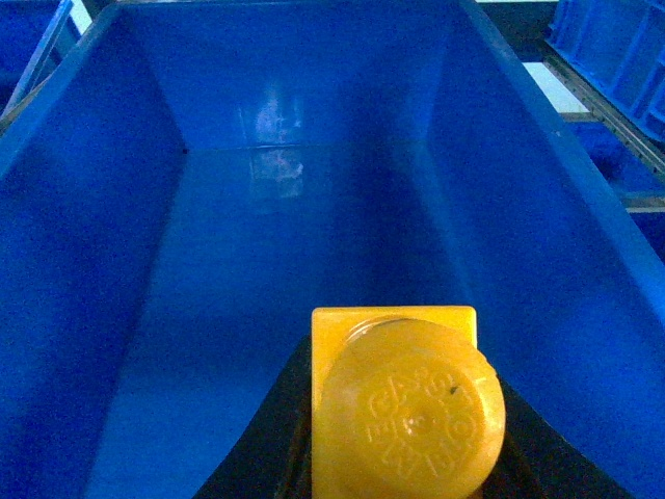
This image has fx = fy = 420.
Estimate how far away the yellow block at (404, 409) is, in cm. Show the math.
Physical size: about 2.9 cm
Edge pixels: (317, 409), (504, 409)
Size in the image = 504 - 317 = 187 px
Depth = focal length * physical size / size in the image = 420 * 2.9 / 187 = 6.5 cm
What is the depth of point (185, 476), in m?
0.281
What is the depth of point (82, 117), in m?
0.322
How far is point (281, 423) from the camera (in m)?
0.068
